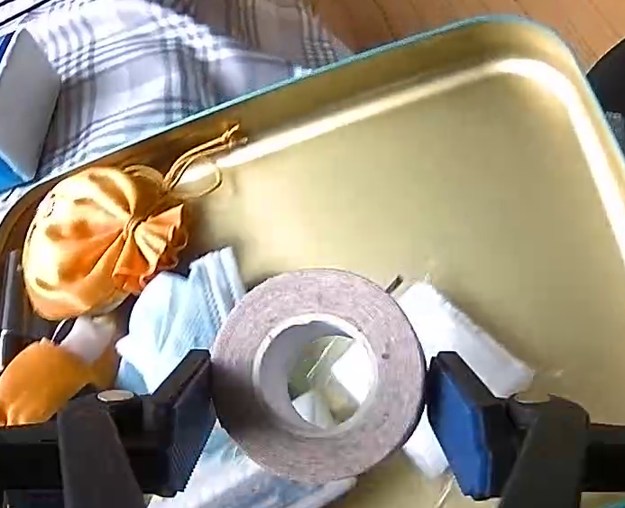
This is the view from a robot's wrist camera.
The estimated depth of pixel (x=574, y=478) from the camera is 7 centimeters.
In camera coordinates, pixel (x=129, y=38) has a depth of 45 centimeters.
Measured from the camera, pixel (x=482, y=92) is 29 centimeters away.
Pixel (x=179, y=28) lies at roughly 44 centimeters from the camera.
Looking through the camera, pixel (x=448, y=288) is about 26 centimeters away.
